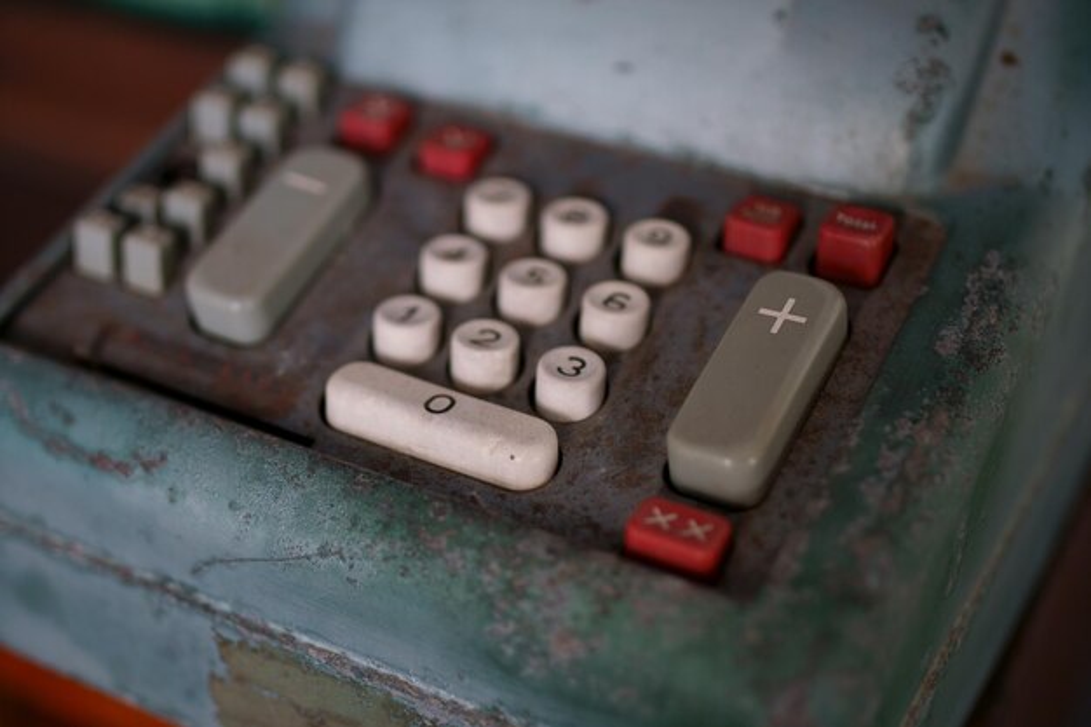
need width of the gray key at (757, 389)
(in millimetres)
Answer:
23mm
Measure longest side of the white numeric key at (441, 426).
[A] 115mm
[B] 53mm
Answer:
[B]
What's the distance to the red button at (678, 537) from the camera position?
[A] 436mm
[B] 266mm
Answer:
[A]
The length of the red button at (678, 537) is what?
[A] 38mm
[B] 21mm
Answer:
[B]
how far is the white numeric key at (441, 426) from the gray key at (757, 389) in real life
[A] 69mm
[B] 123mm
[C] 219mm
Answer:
[A]
